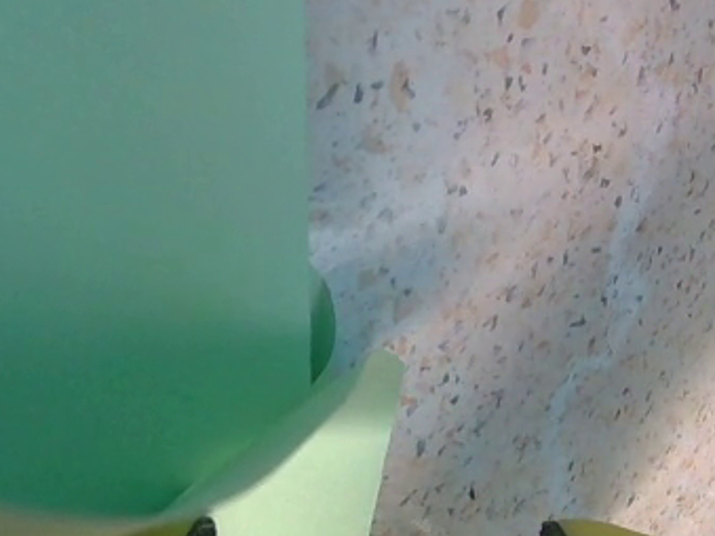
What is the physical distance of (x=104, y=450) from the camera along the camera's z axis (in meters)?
0.08

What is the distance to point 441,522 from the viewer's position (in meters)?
0.14

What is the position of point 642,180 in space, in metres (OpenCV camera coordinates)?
(0.051, -0.016, 0.146)

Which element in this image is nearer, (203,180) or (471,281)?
(203,180)

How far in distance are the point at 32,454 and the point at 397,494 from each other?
0.06m

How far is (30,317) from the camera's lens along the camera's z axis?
0.07 meters

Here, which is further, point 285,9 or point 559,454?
point 559,454

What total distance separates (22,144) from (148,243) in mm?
15

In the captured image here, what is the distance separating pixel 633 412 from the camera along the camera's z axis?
0.604ft

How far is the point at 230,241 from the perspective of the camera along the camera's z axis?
0.268 ft

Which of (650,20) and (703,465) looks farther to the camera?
(703,465)

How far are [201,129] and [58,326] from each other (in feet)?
0.07

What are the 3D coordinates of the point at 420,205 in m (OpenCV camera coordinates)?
(0.008, -0.008, 0.103)

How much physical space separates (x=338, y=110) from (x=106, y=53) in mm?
28

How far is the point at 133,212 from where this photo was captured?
7.3cm

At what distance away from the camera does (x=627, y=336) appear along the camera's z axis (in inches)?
6.52

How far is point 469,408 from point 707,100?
76mm

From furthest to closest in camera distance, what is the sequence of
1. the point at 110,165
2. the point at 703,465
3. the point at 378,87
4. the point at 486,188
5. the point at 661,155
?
the point at 703,465 > the point at 661,155 > the point at 486,188 > the point at 378,87 > the point at 110,165

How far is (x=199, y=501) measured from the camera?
0.09m

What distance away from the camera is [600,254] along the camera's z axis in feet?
0.47

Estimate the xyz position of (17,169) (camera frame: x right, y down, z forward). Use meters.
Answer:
(-0.027, -0.008, 0.064)

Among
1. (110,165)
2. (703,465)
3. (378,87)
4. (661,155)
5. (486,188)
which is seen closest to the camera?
(110,165)

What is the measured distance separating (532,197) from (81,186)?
0.07 metres
